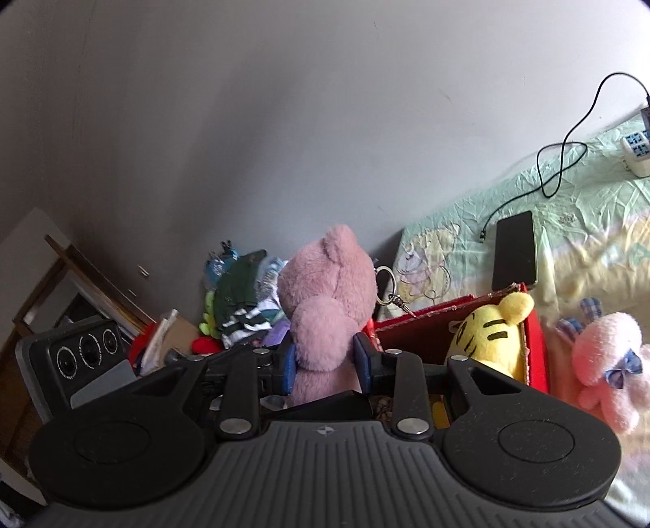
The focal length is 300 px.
Report the depth value at the surface at (141,355).
=> 43.9 inches.
Could you estimate how far the surface at (393,250) is from the camera?
=> About 32.6 inches.
What depth does the camera see the surface at (456,173) at?
=> About 23.8 inches.
Camera-to-surface at (428,305) range?
=> Depth: 19.5 inches.
